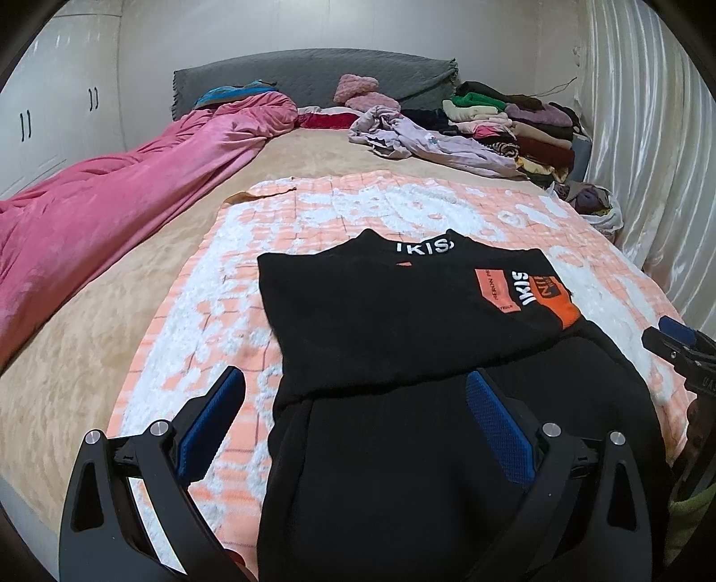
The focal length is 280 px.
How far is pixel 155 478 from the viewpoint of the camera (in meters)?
0.042

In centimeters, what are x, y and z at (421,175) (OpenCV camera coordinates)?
(18.3, -33.1, 69.7)

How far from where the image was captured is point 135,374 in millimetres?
202

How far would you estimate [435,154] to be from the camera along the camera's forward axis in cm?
82.0

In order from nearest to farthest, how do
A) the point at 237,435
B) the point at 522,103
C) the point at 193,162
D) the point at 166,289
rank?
the point at 237,435
the point at 166,289
the point at 193,162
the point at 522,103

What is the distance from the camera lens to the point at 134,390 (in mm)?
188

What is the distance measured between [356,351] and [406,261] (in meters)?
0.153

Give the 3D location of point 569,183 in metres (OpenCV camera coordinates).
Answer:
(1.385, -0.722, 1.271)

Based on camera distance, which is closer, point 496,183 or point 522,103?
point 496,183

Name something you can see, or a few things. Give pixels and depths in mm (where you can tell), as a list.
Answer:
- black sweater (403,314): 254 mm
- grey headboard (313,81): 1492 mm
- orange-and-white blanket (202,314): 271 mm
- pink duvet (112,202)

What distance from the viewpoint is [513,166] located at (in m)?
0.778

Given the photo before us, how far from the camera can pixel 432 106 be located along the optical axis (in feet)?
5.377

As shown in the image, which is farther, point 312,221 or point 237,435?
point 312,221

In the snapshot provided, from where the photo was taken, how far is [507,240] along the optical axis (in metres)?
0.432

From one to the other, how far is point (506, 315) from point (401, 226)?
0.237 metres

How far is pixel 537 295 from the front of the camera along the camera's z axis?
0.944ft

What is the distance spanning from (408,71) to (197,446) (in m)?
2.258

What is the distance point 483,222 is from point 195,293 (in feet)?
1.635
